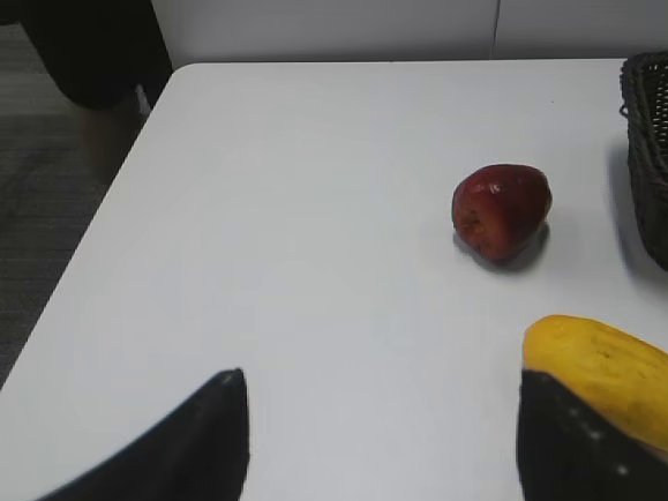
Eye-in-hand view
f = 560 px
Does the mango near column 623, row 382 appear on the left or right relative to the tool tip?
The side of the gripper that the mango near column 623, row 382 is on is the right.

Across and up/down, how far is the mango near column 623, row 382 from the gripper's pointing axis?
In the gripper's frame, pointing the fingers straight at the mango near column 623, row 382 calls for a shift of 14.5 cm to the right and 11.3 cm down.

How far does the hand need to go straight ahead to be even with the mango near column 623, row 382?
The along-axis distance from the fingertips to the mango near column 623, row 382 works out to 19.0 cm.

